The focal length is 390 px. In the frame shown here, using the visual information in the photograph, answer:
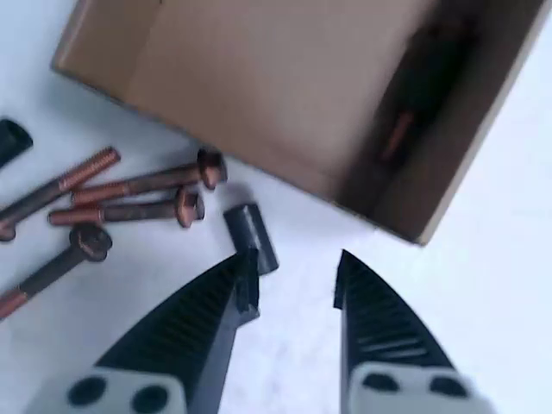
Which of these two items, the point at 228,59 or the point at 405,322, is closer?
the point at 405,322

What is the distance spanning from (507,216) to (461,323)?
0.192ft

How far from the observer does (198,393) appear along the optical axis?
3.13 inches

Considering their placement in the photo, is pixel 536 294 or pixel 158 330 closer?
pixel 158 330

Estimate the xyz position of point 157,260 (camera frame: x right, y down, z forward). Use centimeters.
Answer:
(-6.4, 2.7, 19.6)

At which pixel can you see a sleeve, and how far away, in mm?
[252,235], 178 mm

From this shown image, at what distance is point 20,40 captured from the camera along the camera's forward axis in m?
0.191

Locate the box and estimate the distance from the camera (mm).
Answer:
(250,95), 189 mm

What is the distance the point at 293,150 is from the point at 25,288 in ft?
0.475

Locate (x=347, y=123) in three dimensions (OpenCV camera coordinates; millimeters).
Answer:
(31, -41, 190)

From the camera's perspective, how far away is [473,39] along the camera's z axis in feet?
0.565

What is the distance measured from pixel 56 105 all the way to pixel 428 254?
0.653 feet

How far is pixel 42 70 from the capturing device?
0.191 metres

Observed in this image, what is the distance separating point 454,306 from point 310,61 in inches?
5.59

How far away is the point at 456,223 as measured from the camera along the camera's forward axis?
196mm

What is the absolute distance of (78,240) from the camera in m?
0.179

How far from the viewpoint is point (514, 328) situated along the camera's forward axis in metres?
0.199

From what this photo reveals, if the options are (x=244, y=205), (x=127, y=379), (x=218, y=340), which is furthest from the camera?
(x=244, y=205)

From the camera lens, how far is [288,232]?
19.6cm
